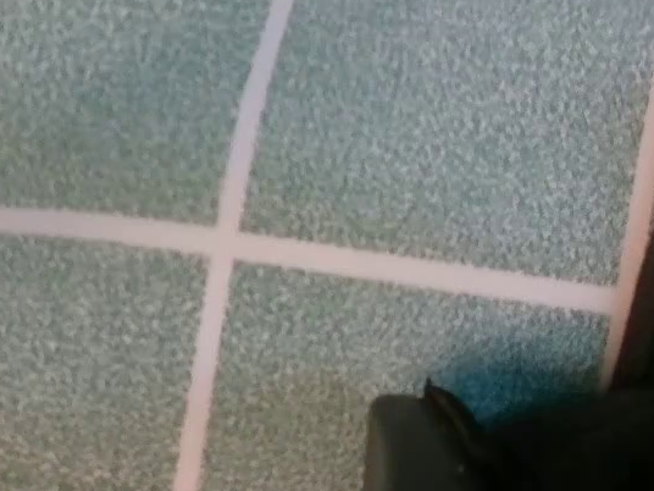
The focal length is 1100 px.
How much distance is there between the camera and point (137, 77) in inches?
4.61

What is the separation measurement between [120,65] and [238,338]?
3.3 cm

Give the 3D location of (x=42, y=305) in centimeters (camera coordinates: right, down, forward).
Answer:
(-3.1, 0.7, 11.7)

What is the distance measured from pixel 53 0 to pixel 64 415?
0.045 meters

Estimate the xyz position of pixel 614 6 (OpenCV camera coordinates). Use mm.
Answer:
(32, -27, 129)

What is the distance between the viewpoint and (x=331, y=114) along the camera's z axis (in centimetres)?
12.3

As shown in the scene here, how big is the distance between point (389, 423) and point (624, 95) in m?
0.046

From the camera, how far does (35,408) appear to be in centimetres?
11.8

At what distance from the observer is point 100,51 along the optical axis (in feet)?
0.379

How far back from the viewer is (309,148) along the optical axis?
0.123 metres

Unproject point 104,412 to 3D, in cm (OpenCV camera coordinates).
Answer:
(-2.4, 1.8, 12.0)

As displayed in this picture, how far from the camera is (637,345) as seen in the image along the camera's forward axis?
132mm

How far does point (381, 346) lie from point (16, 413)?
41 millimetres

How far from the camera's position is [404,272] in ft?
0.415

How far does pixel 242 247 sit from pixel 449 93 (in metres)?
0.029

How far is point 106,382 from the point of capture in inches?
4.71

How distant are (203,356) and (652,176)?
0.055 m

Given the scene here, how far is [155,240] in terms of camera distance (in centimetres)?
12.0
